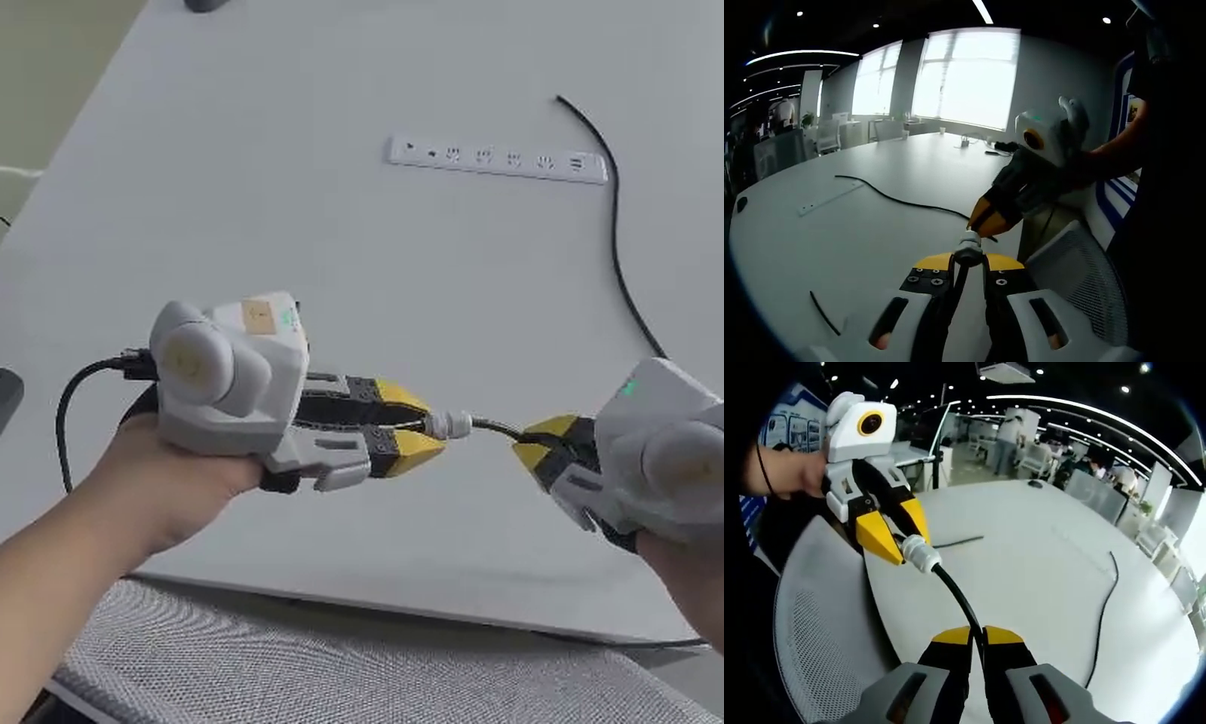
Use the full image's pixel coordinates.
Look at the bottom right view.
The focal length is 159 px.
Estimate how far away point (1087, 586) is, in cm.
34.0
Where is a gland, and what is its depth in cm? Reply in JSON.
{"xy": [918, 552], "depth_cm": 10.9}
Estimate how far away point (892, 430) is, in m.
0.123
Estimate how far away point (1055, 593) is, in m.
0.318
